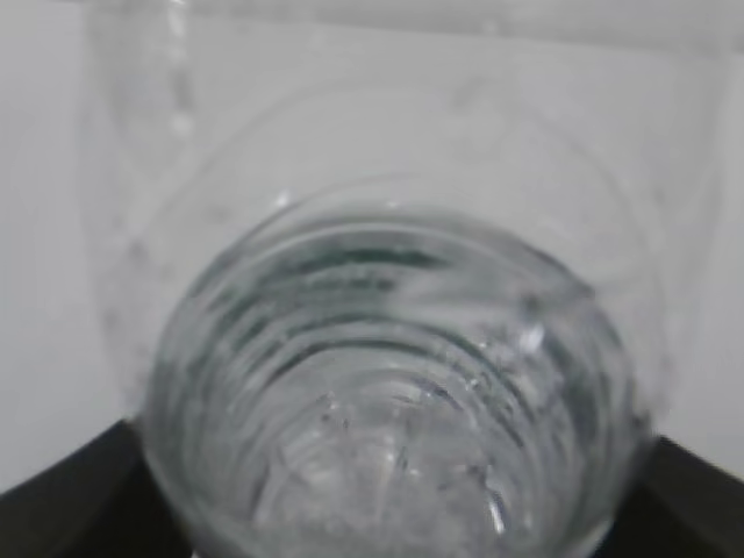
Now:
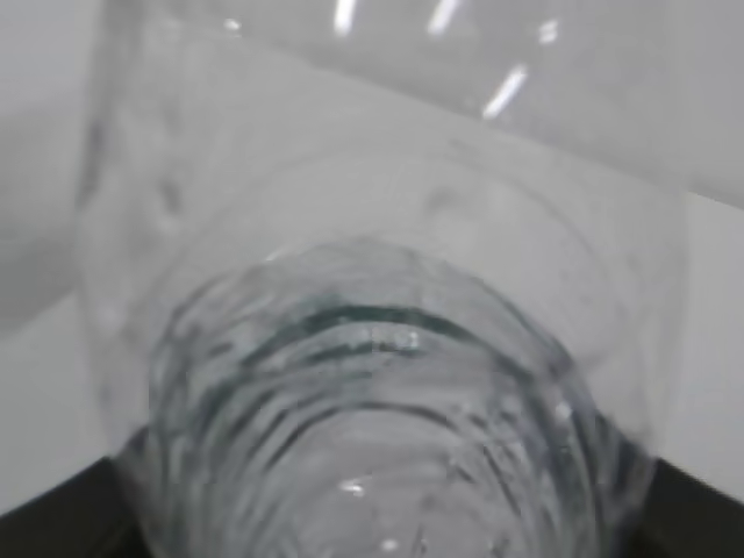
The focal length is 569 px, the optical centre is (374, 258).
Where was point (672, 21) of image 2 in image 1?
out of view
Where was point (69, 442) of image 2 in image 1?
out of view
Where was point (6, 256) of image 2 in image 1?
out of view
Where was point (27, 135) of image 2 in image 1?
out of view
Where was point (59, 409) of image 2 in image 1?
out of view
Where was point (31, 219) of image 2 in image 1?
out of view
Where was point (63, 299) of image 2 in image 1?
out of view
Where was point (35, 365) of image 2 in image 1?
out of view
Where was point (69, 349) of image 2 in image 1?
out of view
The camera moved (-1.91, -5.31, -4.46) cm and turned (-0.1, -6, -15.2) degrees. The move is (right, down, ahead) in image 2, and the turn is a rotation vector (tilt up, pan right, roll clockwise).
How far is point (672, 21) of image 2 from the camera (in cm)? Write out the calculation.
Match in image 1: out of view, so can't triangulate
Estimated depth ≈ 35.9 cm
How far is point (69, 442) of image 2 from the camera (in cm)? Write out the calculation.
Match in image 1: out of view, so can't triangulate
Estimated depth ≈ 21.6 cm
